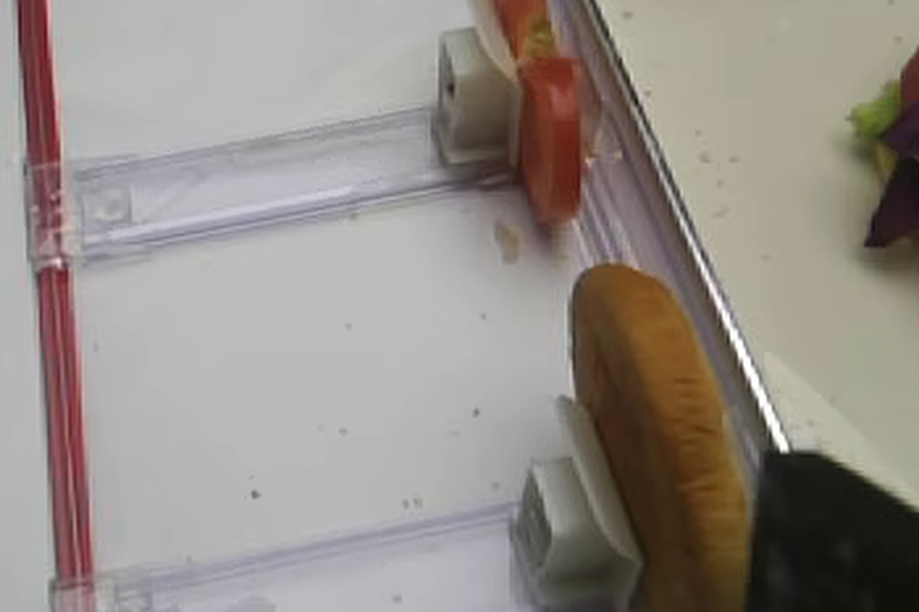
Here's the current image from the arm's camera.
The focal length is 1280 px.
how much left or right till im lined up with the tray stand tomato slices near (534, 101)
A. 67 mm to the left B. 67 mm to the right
B. 67 mm to the right
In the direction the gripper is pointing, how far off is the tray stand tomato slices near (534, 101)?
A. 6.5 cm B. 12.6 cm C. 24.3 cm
C. 24.3 cm
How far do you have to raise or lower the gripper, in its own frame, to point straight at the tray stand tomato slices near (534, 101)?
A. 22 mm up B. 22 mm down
B. 22 mm down
